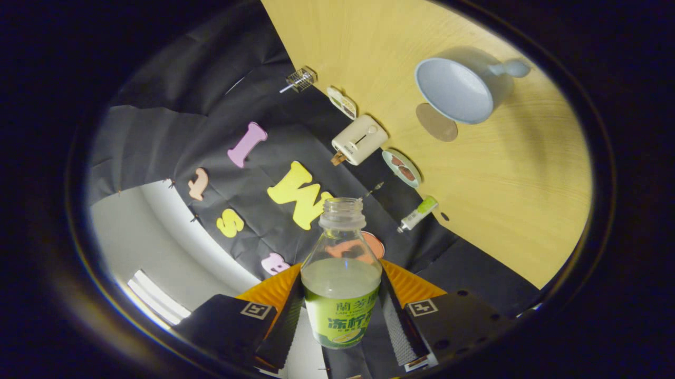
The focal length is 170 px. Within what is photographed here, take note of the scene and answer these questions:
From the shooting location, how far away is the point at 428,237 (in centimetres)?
91.2

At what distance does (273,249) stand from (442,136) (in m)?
1.14

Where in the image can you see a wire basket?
(301,79)

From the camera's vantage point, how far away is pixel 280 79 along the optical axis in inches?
26.77

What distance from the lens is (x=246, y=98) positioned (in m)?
0.71

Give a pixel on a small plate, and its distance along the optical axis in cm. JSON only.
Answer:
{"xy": [401, 168], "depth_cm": 67.2}

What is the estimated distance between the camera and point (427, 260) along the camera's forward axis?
3.024 ft

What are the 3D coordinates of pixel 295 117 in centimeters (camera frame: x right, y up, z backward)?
(-24.2, 44.5, -76.7)

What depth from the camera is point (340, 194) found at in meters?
0.89

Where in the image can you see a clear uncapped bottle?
[341,273]

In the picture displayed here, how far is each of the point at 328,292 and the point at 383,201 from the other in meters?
0.83

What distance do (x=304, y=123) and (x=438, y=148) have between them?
65.2 centimetres

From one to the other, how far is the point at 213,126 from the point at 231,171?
382 mm

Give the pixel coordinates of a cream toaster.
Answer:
[359, 139]

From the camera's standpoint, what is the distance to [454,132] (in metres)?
0.27

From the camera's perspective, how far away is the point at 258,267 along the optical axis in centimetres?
106.6

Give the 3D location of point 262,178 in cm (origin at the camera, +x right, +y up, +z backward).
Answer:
(-45.0, 9.1, -88.8)

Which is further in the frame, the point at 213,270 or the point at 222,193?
the point at 213,270

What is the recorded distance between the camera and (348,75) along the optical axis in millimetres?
397

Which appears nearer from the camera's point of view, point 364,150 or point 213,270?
point 364,150

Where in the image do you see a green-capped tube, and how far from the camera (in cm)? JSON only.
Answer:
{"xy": [417, 213], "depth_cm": 67.4}

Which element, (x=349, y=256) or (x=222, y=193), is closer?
(x=349, y=256)

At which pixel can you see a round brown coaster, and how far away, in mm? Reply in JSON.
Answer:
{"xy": [436, 122], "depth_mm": 298}
